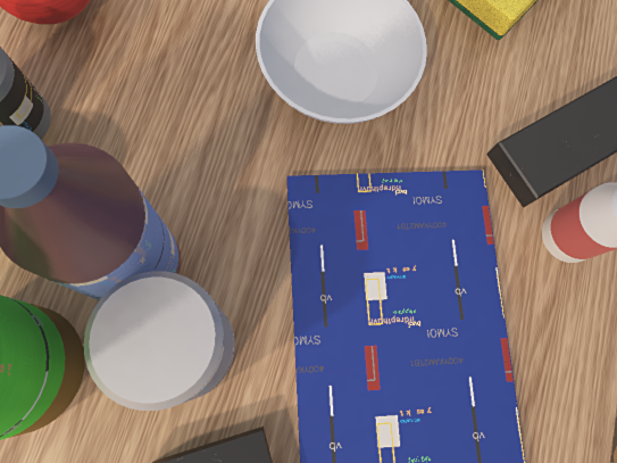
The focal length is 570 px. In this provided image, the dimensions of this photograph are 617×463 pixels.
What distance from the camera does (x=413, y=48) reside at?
44.6 centimetres

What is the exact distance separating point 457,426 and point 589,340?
0.125m

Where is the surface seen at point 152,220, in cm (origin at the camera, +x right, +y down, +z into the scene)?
(-8.9, -0.7, 32.5)

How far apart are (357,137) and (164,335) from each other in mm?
234

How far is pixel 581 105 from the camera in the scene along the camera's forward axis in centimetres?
44.9

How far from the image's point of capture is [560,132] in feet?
1.450

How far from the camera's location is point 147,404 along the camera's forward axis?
299 mm

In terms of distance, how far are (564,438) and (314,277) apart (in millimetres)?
215

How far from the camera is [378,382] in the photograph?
15.99 inches

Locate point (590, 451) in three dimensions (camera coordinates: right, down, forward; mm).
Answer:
(204, 158, 413)

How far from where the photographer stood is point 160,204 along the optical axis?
0.436 m

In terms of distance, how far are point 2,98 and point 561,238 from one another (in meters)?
0.405

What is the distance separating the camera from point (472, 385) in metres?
0.410

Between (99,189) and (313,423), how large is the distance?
22.6cm

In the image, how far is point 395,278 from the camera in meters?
0.425

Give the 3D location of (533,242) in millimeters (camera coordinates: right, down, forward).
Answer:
(178, 9, 448)

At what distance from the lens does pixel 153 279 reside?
12.33 inches
